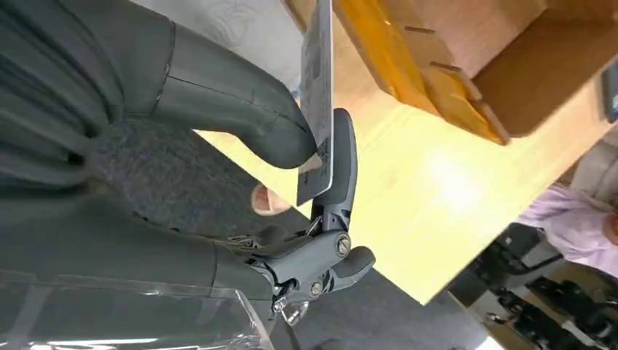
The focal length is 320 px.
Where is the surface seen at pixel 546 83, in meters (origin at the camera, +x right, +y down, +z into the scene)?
(0.145, -0.057, 0.190)

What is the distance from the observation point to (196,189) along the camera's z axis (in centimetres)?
107.2

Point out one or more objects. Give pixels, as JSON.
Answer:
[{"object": "card", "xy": [318, 95]}]

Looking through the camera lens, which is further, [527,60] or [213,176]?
[213,176]

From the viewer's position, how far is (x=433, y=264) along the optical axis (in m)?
0.489

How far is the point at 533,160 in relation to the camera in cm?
46.3

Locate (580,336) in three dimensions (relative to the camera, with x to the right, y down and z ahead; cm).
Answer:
(119.7, 70.4, 138.1)

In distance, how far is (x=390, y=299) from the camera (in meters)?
1.999

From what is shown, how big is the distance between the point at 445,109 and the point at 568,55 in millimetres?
76

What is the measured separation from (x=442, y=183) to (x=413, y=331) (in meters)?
2.369

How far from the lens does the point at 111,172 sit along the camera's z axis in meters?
0.931

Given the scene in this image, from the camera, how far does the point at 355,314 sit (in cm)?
190.3

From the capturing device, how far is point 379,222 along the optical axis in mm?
383

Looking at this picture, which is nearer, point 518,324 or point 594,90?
point 594,90

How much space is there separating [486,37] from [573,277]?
191.5 cm

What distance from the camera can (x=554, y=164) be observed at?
49.5cm

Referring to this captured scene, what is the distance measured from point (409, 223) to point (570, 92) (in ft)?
0.840

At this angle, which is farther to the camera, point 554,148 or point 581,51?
point 554,148
